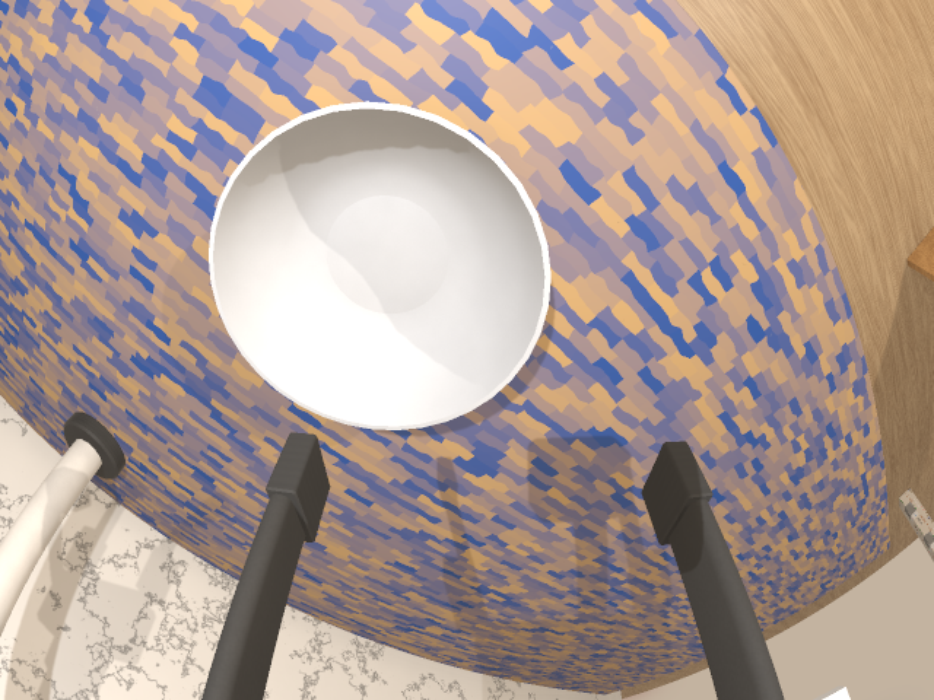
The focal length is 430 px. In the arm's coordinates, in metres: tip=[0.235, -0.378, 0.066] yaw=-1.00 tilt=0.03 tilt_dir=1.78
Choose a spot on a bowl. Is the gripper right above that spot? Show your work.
Bowl: pixel (380, 266)
Going straight down, the gripper lands at: (486, 269)
Offset right in the image ≈ -0.063 m
Offset up in the image ≈ -0.004 m
Image right, in the arm's axes = (cos(yaw), sin(yaw)) = (cos(-1.00), sin(-1.00)) = (0.540, -0.841)
Image up, in the arm's axes = (-sin(yaw), cos(yaw)) = (0.841, 0.540)
Move = offset right · image right + offset up · image up = -0.063 · (0.540, -0.841) + (-0.004) · (0.841, 0.540) = (-0.037, 0.051) m
Target = tip + move = (0.235, -0.378) + (-0.037, 0.051) = (0.198, -0.327) m
Distance to move = √((-0.037)² + 0.051²) = 0.063 m
Lined up (within 0.02 m)? 0.063 ≥ 0.02, so no
